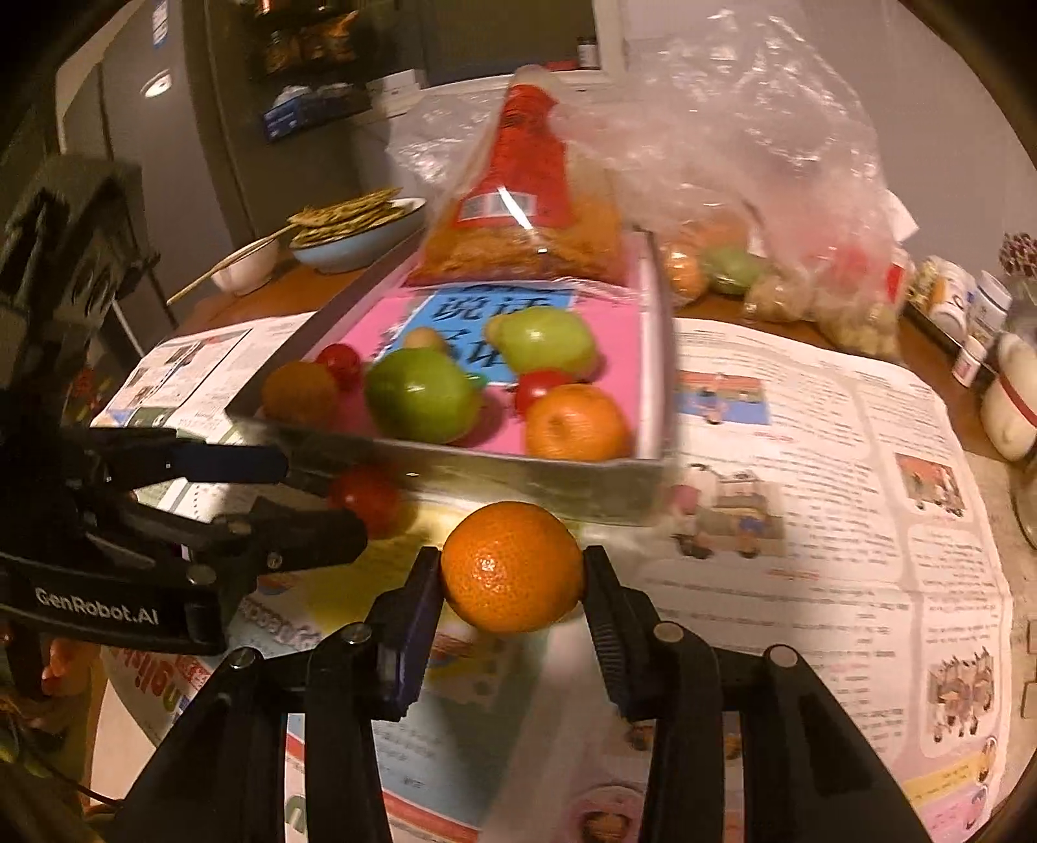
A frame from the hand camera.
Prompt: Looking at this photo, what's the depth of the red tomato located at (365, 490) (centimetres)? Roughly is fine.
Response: 15 centimetres

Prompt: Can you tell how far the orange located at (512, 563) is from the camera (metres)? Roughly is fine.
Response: 0.10 metres

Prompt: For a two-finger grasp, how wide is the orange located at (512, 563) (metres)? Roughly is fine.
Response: 0.04 metres

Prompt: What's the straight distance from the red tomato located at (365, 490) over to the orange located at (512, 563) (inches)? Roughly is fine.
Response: 3 inches

